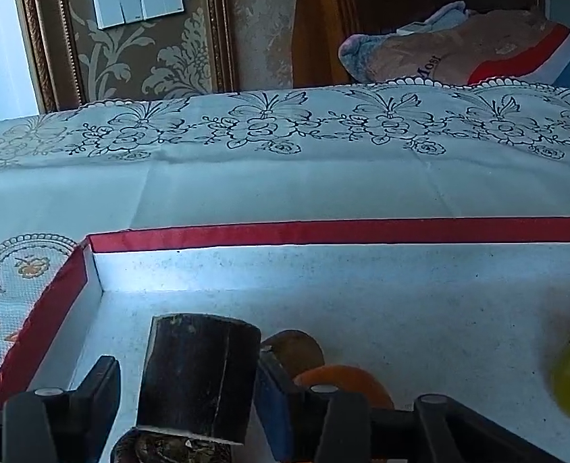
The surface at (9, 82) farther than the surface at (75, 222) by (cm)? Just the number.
37.3
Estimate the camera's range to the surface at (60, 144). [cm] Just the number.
42.9
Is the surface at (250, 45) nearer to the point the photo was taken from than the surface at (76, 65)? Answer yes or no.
no
